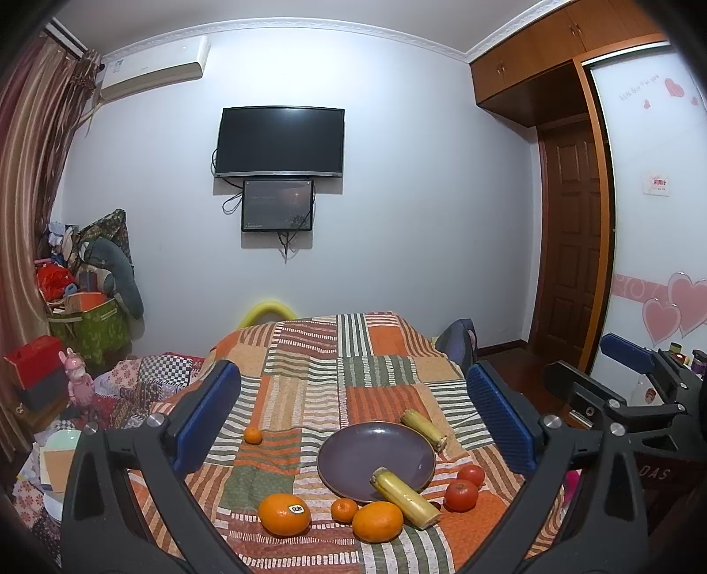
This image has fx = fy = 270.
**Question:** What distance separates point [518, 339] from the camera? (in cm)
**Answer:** 215.5

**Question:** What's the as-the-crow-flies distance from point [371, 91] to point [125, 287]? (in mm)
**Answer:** 1967

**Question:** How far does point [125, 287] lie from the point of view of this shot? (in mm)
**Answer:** 1183

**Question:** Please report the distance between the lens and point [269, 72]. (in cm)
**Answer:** 126.9

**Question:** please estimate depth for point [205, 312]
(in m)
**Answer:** 1.466

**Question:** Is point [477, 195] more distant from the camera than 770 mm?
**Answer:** Yes

